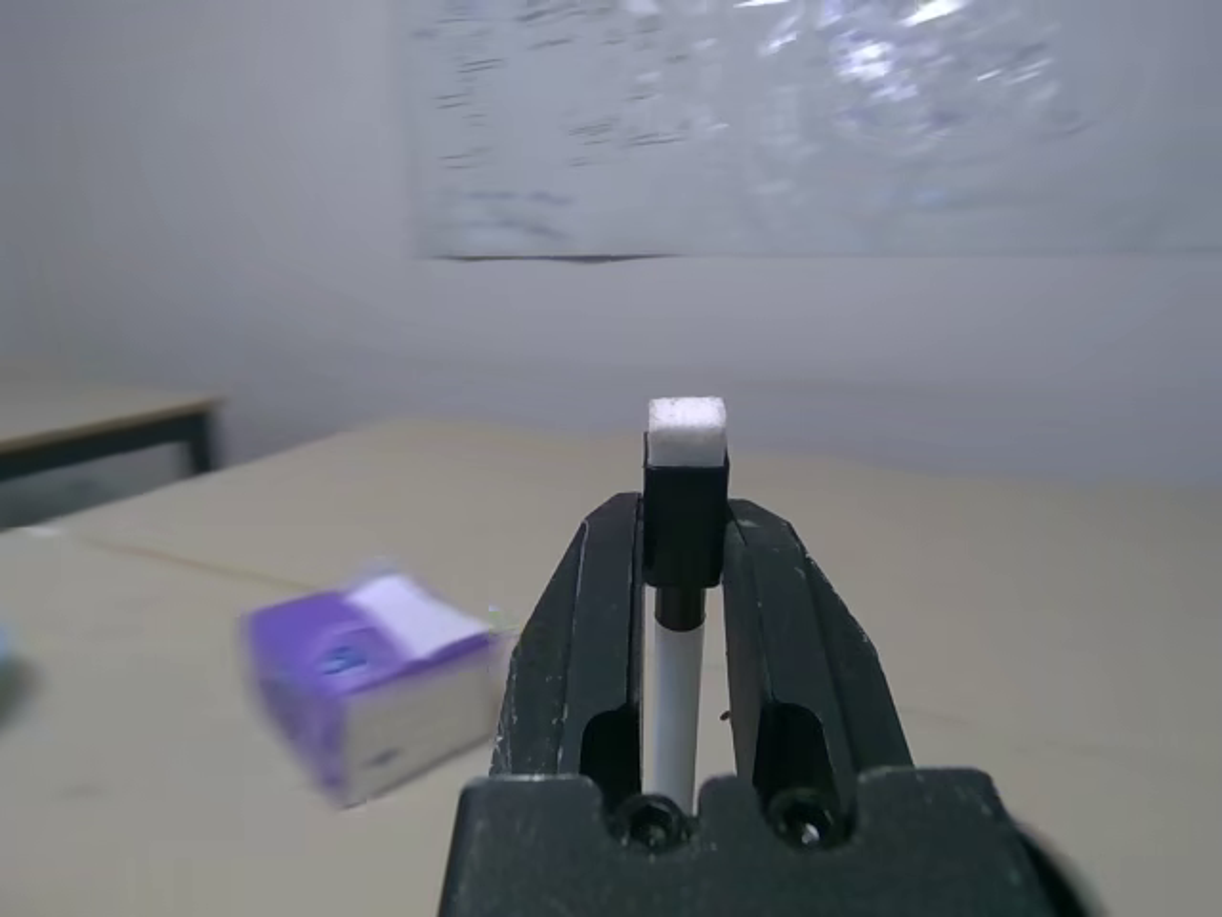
the tissue box @ (x=375, y=679) real width:
11.7 centimeters.
